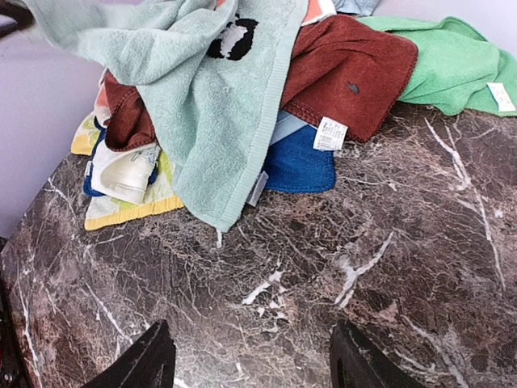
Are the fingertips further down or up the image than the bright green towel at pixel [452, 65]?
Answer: down
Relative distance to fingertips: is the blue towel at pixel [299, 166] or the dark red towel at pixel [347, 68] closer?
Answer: blue towel
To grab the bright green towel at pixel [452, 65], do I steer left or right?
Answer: right
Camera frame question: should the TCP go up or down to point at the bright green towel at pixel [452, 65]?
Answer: up
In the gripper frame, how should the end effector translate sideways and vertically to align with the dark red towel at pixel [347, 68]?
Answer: right: 8.4 cm and up: 9.4 cm
